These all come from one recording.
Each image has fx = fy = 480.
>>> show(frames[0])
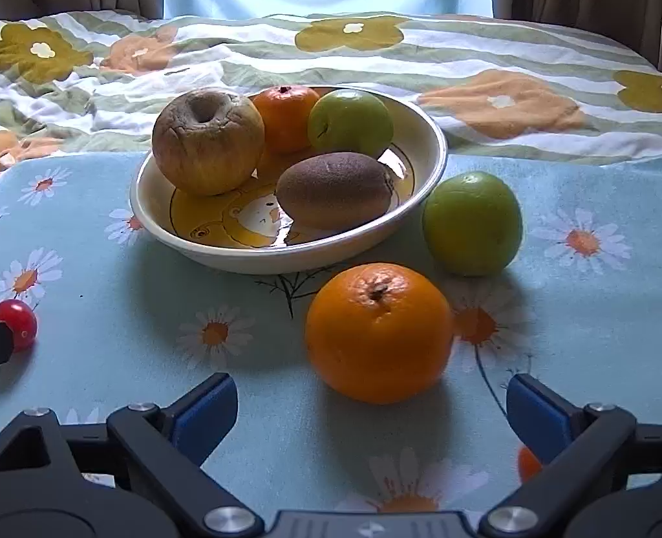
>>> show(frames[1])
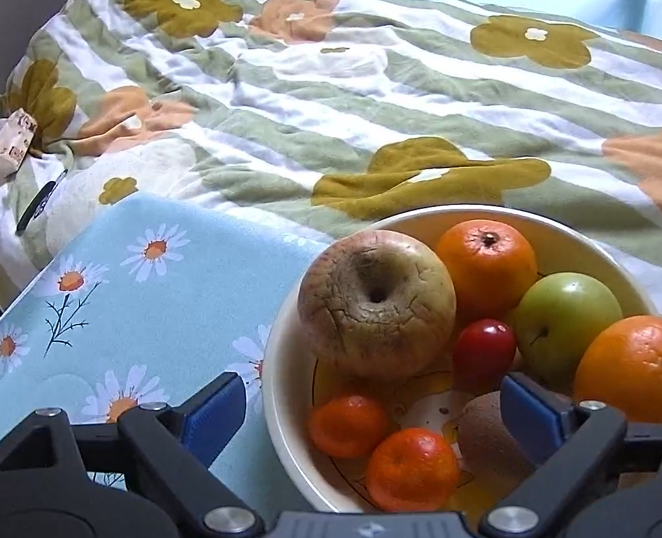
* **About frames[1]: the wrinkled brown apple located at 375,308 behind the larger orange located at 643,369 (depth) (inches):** 2.4
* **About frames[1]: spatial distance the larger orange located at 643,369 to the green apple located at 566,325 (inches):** 2.2
